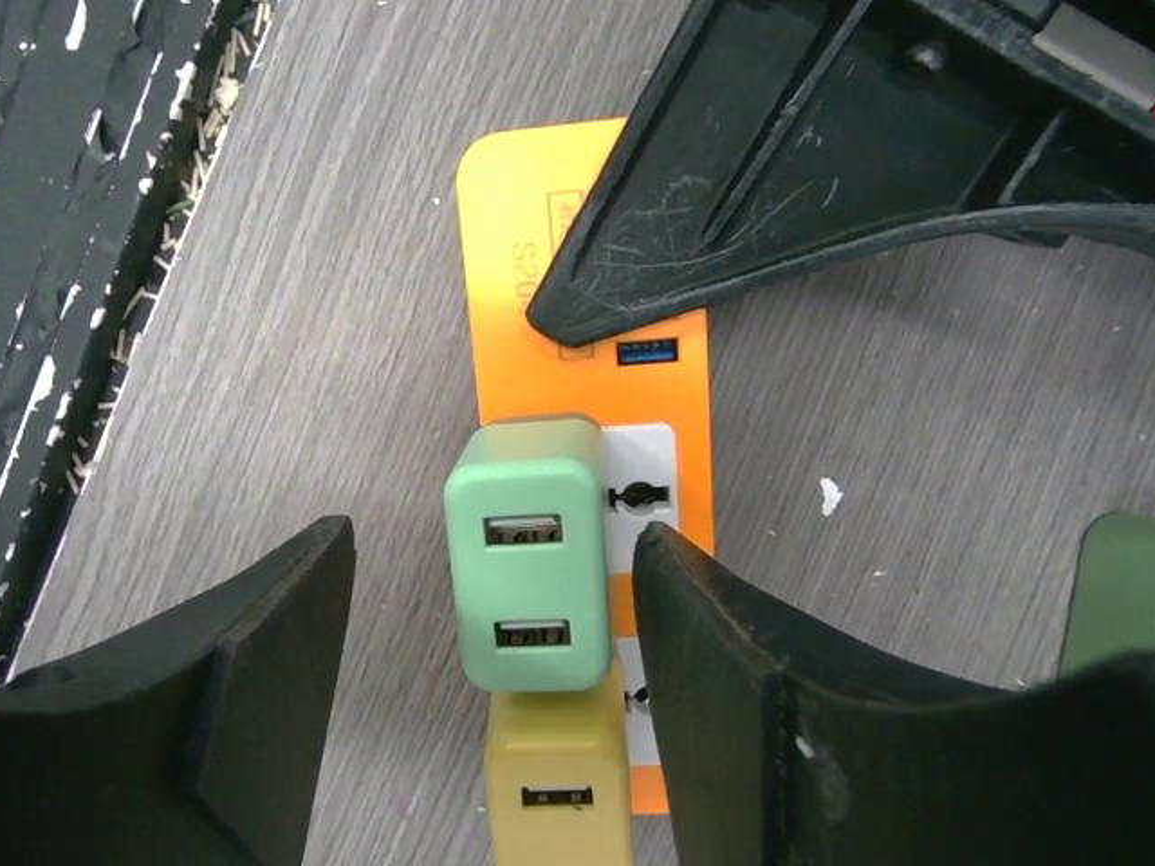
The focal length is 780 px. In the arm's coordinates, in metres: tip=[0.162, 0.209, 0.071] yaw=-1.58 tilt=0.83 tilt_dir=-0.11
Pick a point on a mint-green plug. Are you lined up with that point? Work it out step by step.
Mint-green plug: at (527, 558)
Where the gripper would land if lowered straight down: (487, 537)
Offset right in the picture ≈ 0.004 m
Offset up in the picture ≈ 0.001 m
Picture right, in the arm's axes = (cos(yaw), sin(yaw)) = (cos(-1.58), sin(-1.58)) = (-0.009, -1.000)
Picture up, in the arm's axes = (-sin(yaw), cos(yaw)) = (1.000, -0.009)
Move = offset right × picture right + offset up × picture up = 0.004 × (-0.009, -1.000) + 0.001 × (1.000, -0.009) = (0.001, -0.004) m
Goal = tip + move = (0.162, 0.209) + (0.001, -0.004) = (0.163, 0.205) m
Length of the move = √(0.001² + (-0.004)²) = 0.004 m
Lined up (within 0.02 m)? 0.004 < 0.02, so yes
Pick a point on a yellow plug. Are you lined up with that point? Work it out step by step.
Yellow plug: at (560, 785)
Where the gripper would land if lowered straight down: (487, 537)
Offset right in the picture ≈ 0.010 m
Offset up in the picture ≈ -0.040 m
Picture right, in the arm's axes = (cos(yaw), sin(yaw)) = (cos(-1.58), sin(-1.58)) = (-0.009, -1.000)
Picture up, in the arm's axes = (-sin(yaw), cos(yaw)) = (1.000, -0.009)
Move = offset right × picture right + offset up × picture up = 0.010 × (-0.009, -1.000) + (-0.040) × (1.000, -0.009) = (-0.040, -0.010) m
Goal = tip + move = (0.162, 0.209) + (-0.040, -0.010) = (0.122, 0.199) m
Length of the move = √((-0.040)² + (-0.010)²) = 0.041 m
Lined up (within 0.02 m)? 0.041 ≥ 0.02, so no
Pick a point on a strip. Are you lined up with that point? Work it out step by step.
Strip: at (517, 271)
Where the gripper would land if lowered straight down: (487, 537)
Offset right in the picture ≈ 0.009 m
Offset up in the picture ≈ 0.054 m
Picture right, in the arm's axes = (cos(yaw), sin(yaw)) = (cos(-1.58), sin(-1.58)) = (-0.009, -1.000)
Picture up, in the arm's axes = (-sin(yaw), cos(yaw)) = (1.000, -0.009)
Move = offset right × picture right + offset up × picture up = 0.009 × (-0.009, -1.000) + 0.054 × (1.000, -0.009) = (0.054, -0.009) m
Goal = tip + move = (0.162, 0.209) + (0.054, -0.009) = (0.216, 0.200) m
Length of the move = √(0.054² + (-0.009)²) = 0.055 m
Lined up (within 0.02 m)? 0.055 ≥ 0.02, so no
